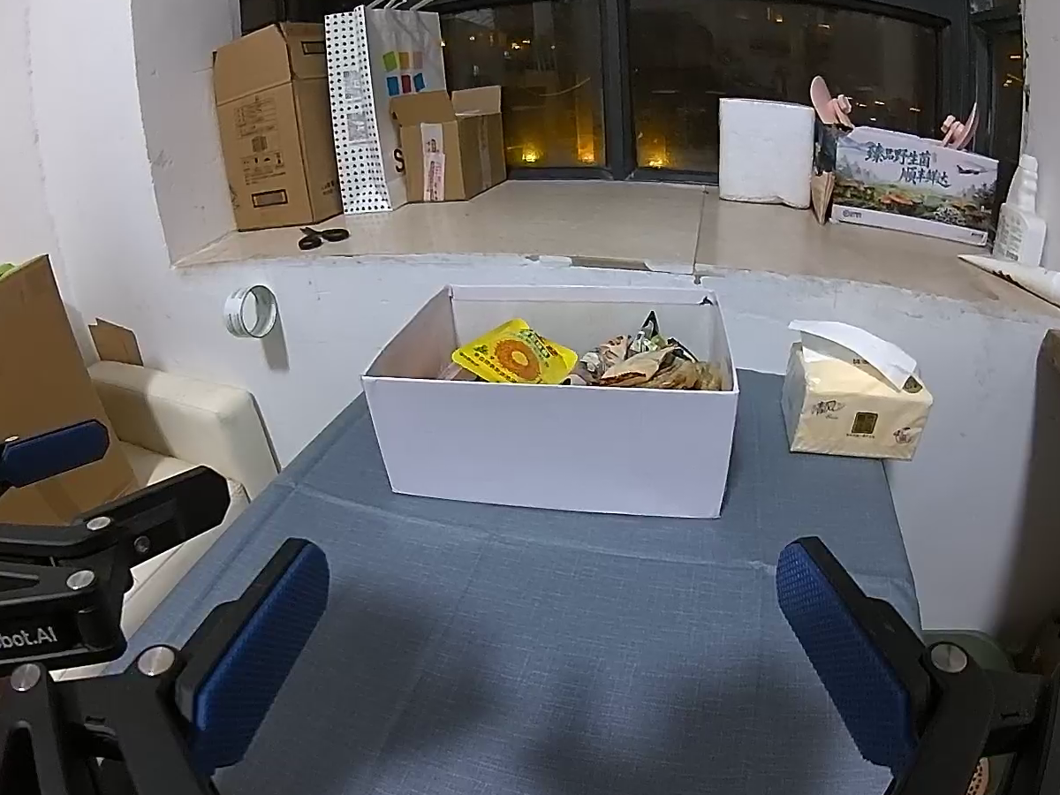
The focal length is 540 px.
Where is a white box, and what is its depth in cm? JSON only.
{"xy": [510, 444], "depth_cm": 41.1}
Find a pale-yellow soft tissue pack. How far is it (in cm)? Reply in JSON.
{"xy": [853, 392], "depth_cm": 43.1}
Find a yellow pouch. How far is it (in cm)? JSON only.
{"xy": [510, 352], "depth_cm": 49.5}
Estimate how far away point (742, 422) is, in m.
0.530
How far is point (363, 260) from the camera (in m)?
0.696
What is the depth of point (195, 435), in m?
0.893
